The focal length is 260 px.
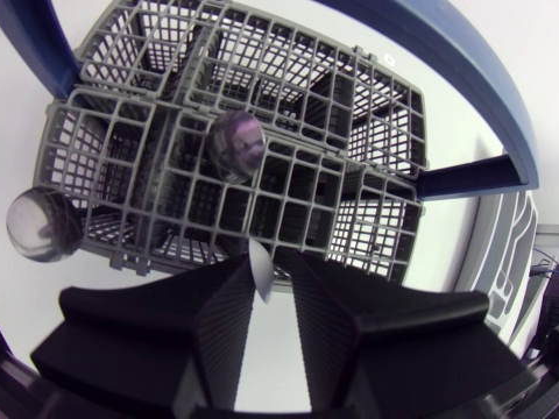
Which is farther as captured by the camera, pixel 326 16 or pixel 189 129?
pixel 326 16

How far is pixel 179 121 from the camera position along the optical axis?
107 mm

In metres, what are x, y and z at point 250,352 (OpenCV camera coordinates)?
(-0.028, 0.148, 0.243)

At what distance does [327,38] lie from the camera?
5.21 inches

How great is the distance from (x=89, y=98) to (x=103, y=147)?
0.028m

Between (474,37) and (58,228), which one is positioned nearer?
(474,37)

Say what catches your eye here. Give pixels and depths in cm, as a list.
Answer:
- basket (146, 128): 10.2 cm
- blue handle (472, 94): 4.4 cm

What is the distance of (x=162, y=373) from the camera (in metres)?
0.033

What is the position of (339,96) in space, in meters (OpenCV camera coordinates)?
(0.036, -0.068, 0.145)

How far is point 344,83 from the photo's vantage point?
144 millimetres

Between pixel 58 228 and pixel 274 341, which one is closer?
pixel 58 228

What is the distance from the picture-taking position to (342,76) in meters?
0.137

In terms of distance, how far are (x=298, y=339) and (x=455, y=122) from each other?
1.339ft

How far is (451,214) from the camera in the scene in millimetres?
347

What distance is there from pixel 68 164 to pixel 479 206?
1.759 ft

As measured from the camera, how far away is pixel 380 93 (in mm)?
146

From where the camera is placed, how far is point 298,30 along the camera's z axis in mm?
127

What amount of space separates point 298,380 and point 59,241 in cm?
28.4
